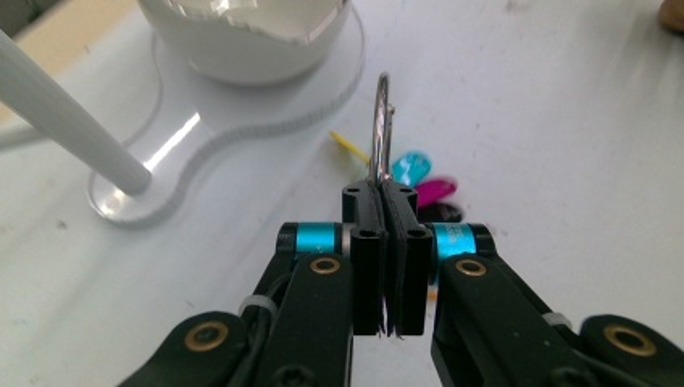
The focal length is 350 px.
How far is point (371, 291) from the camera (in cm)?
8.1
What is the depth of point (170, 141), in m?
0.24
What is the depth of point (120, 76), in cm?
26.6
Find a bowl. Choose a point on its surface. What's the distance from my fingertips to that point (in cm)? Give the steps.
Where the fingertips would meet: pixel (372, 216), depth ≈ 11.4 cm
Bowl: pixel (250, 42), depth ≈ 19.4 cm
Forward = object depth − fingertip depth = 19.4 − 11.4 = 8.0 cm
Right of the fingertips ≈ -6.0 cm
Down from the fingertips ≈ -9.1 cm
Straight-line distance = √(forward² + right² + down²) = √(8.0² + (-6.0)² + (-9.1)²) = 13.5 cm
